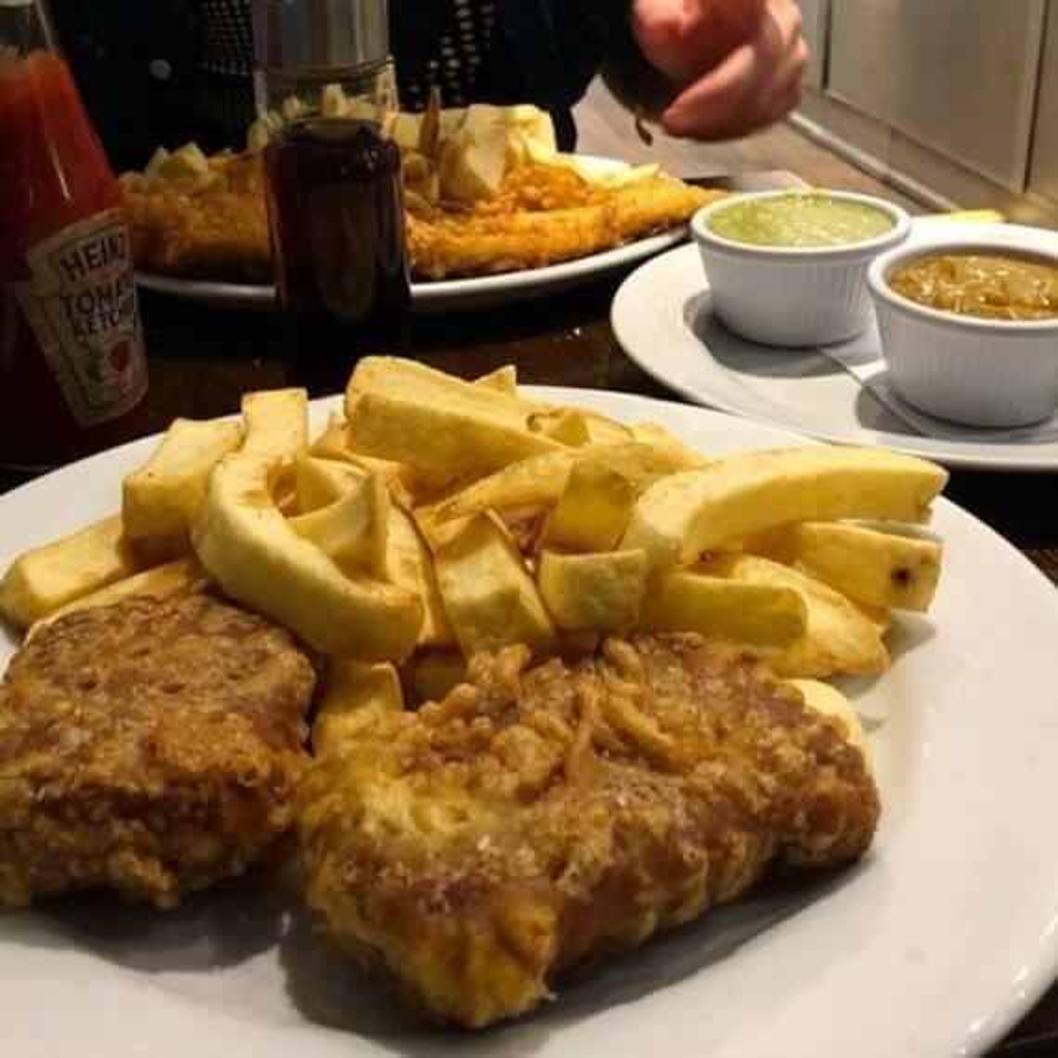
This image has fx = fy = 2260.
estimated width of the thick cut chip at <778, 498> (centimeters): 2.1
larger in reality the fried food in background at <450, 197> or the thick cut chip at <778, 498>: fried food in background
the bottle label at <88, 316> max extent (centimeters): 6.7
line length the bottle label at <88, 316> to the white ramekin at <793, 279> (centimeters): 26.6
